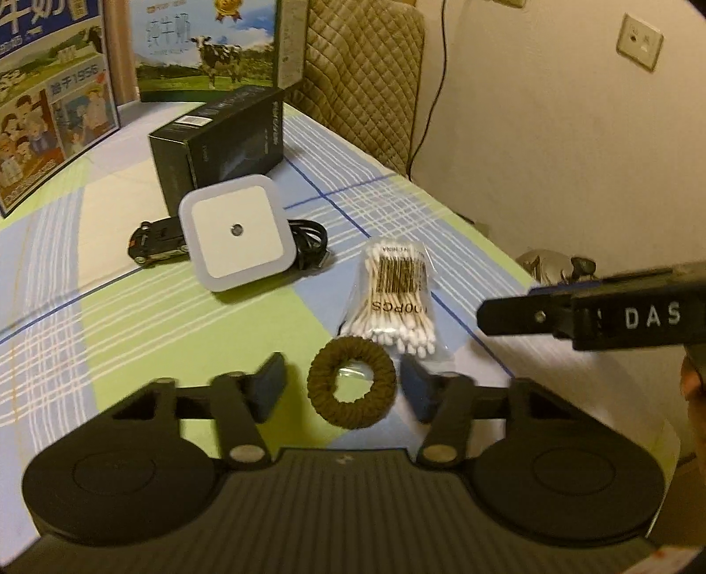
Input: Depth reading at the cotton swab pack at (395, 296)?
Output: around 190 millimetres
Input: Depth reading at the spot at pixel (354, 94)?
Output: around 671 millimetres
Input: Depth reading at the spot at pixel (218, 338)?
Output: around 183 millimetres
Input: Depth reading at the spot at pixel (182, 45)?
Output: around 357 millimetres
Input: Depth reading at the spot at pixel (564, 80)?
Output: around 460 millimetres
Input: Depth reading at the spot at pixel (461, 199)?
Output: around 836 millimetres
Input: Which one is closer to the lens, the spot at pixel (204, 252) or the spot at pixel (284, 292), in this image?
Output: the spot at pixel (204, 252)
